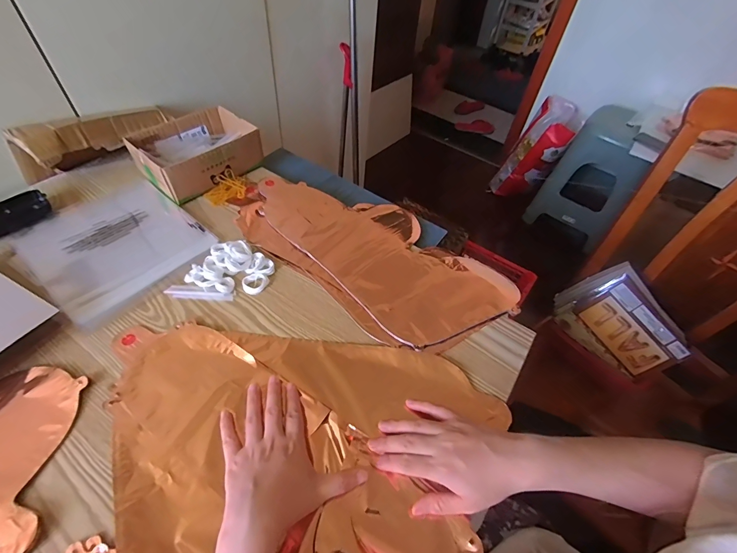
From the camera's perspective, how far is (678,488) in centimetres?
33.0

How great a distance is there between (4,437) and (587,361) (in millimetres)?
1003

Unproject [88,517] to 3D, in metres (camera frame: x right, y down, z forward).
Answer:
(-0.259, 0.223, 0.333)

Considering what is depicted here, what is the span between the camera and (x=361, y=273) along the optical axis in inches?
20.98

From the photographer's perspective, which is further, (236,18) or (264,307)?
(236,18)

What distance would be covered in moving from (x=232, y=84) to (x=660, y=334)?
1135mm

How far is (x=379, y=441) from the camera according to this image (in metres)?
0.382

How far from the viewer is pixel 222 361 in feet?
1.428

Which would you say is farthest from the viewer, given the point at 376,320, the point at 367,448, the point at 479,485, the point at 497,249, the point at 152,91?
the point at 497,249

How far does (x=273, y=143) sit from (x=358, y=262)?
72.6 centimetres

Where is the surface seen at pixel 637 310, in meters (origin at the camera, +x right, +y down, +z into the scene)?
(0.566, 0.072, 0.758)

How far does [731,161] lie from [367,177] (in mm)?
1509

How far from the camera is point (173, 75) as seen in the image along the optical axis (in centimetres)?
78.4

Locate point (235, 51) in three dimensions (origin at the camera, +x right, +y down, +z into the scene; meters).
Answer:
(-0.315, -0.530, 0.852)

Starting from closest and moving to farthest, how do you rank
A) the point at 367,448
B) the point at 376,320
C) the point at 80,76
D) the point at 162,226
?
the point at 367,448, the point at 376,320, the point at 162,226, the point at 80,76

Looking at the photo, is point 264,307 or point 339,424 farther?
point 264,307

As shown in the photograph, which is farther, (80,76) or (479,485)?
(80,76)

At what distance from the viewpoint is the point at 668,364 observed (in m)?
0.765

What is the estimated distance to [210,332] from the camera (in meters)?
0.455

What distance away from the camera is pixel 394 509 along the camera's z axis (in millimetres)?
350

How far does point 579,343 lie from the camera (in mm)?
832

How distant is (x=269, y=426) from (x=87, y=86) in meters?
0.687

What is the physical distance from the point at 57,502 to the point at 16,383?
15.3 centimetres
